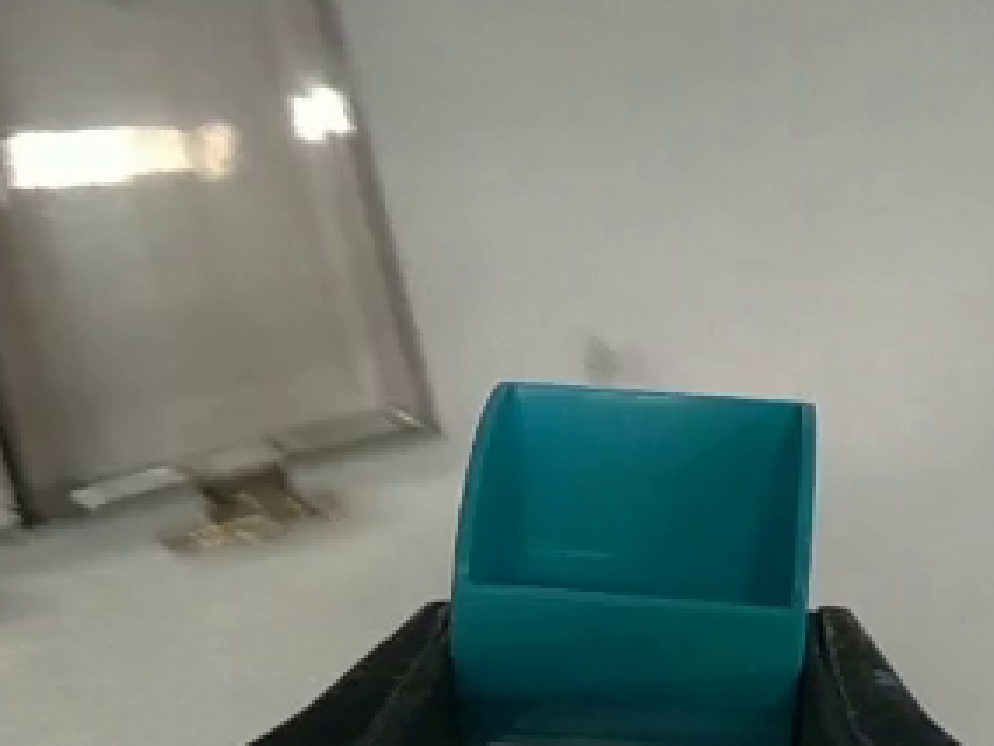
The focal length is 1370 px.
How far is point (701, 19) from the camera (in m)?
0.348
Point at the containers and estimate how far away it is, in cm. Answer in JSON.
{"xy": [89, 8], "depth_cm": 30.5}
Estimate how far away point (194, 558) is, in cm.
32.1
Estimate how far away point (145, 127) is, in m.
0.310
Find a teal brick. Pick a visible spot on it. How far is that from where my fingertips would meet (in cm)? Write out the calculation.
Where the fingertips would meet: pixel (614, 638), depth ≈ 14.9 cm
Teal brick: pixel (631, 551), depth ≈ 14.6 cm
Ahead = object depth - fingertip depth = 14.6 - 14.9 = -0.3 cm
Right of the fingertips ≈ 0.2 cm
Down from the fingertips ≈ -1.0 cm
Total distance = √(ahead² + right² + down²) = √((-0.3)² + 0.2² + (-1.0)²) = 1.1 cm
